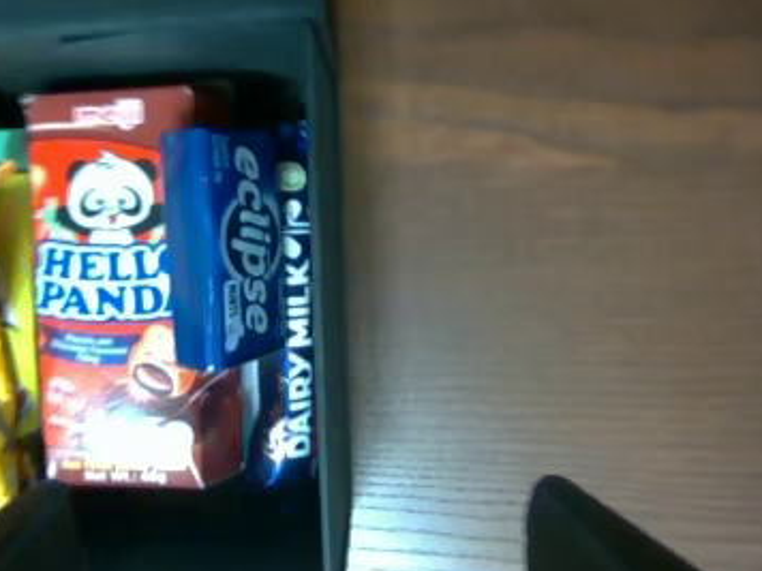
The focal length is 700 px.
Q1. Does the blue Eclipse gum pack seen at <223, 221> appear on the left or right relative to the tool tip?
A1. Left.

Q2. how far ahead along the gripper direction is the blue Eclipse gum pack seen at <223, 221>
Measure in centimeters.
A2. Approximately 13 cm.

Q3. Right or left: which way to slide the gripper toward the Hello Panda box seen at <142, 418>?
A3. Left.

Q4. Would moving the gripper 6 cm in its pointing direction leave it still before the Hello Panda box? Yes or no?
A4. Yes.

